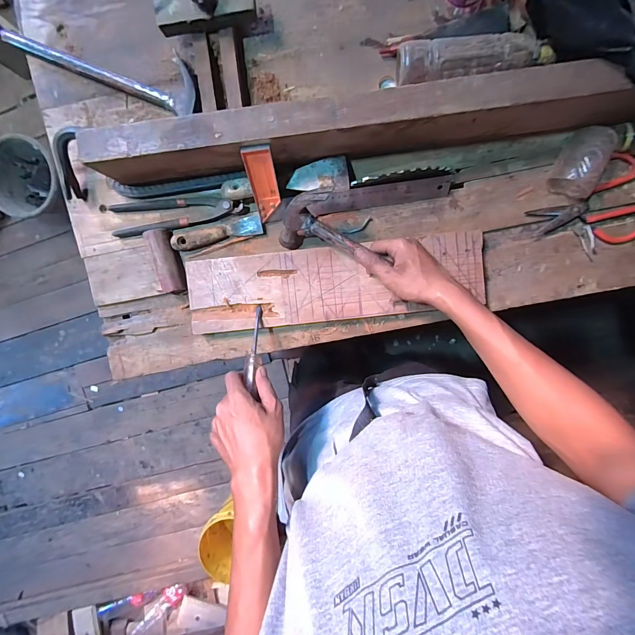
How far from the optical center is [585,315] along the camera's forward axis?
51.76 inches

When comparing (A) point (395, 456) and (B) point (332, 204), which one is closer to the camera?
(A) point (395, 456)

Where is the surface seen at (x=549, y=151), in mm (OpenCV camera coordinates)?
(380, -273, 564)

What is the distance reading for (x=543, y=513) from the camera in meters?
0.25

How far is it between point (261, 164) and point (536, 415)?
480 mm

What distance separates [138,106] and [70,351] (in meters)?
1.32

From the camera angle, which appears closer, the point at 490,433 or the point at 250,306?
the point at 490,433

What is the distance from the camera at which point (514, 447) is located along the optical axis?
0.41m

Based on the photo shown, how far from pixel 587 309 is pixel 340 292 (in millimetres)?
1245

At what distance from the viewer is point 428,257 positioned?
1.586 feet

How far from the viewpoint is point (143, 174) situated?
1.733 feet

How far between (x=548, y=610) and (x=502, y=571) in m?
0.03

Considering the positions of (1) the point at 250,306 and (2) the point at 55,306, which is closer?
(1) the point at 250,306

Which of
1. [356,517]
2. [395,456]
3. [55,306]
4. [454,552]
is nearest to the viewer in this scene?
[454,552]

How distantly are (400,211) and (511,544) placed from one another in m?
0.47

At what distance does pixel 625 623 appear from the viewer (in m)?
0.18

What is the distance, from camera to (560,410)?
382mm

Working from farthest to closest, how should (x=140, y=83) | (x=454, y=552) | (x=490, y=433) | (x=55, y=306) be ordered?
1. (x=55, y=306)
2. (x=140, y=83)
3. (x=490, y=433)
4. (x=454, y=552)

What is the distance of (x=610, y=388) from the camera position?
1.35 meters

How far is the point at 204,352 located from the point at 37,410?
4.903ft

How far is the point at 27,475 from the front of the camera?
157.6cm

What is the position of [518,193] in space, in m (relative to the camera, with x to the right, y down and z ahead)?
(0.325, -0.202, 0.556)

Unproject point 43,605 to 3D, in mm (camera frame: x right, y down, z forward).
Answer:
(-1254, 1318, 1572)
